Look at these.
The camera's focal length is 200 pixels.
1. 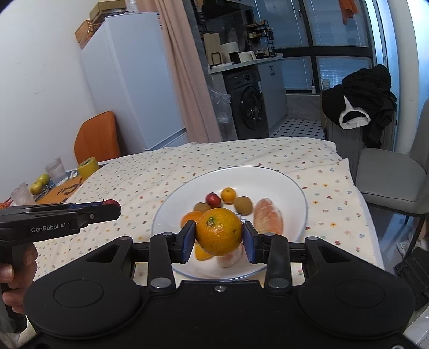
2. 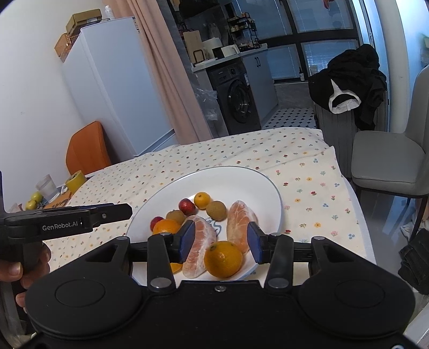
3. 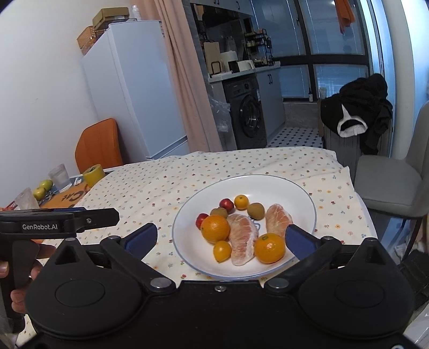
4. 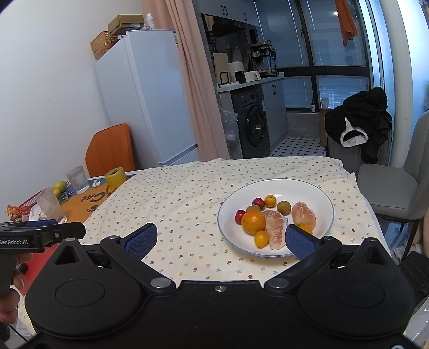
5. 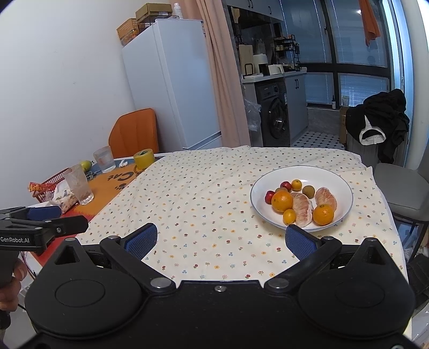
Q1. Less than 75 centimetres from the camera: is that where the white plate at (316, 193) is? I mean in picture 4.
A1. Yes.

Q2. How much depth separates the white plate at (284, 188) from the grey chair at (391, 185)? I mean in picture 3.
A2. The depth gap between the white plate at (284, 188) and the farther grey chair at (391, 185) is 34.3 centimetres.

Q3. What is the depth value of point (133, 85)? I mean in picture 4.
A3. The range from the camera to point (133, 85) is 99.7 centimetres.

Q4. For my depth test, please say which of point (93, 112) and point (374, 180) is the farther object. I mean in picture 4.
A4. When point (93, 112) and point (374, 180) are compared by camera distance, the farther is point (93, 112).

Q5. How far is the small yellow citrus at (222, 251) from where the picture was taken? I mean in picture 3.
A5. The z-distance from the camera to the small yellow citrus at (222, 251) is 24.5 centimetres.

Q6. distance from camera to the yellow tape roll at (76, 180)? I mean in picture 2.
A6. The yellow tape roll at (76, 180) appears at a camera distance of 55.3 centimetres.

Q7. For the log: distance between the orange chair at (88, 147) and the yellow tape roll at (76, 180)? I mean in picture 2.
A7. Measured point to point, the orange chair at (88, 147) and the yellow tape roll at (76, 180) are 68.3 centimetres apart.

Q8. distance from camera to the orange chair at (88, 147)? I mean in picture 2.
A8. From where the picture was taken, the orange chair at (88, 147) is about 109.0 centimetres away.

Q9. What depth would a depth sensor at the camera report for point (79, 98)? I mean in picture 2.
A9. Measured from the camera, point (79, 98) is 104.6 centimetres away.

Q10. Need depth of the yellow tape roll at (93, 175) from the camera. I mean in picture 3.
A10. The range from the camera to the yellow tape roll at (93, 175) is 58.6 centimetres.

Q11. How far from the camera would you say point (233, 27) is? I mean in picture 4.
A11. Measured from the camera, point (233, 27) is 176.2 centimetres away.

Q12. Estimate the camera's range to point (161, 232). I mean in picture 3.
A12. From the lens, point (161, 232) is about 33.6 centimetres away.

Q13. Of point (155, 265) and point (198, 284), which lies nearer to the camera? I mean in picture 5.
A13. Out of point (155, 265) and point (198, 284), closest to the camera is point (198, 284).

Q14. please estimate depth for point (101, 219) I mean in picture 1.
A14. Point (101, 219) is at a depth of 17.9 centimetres.

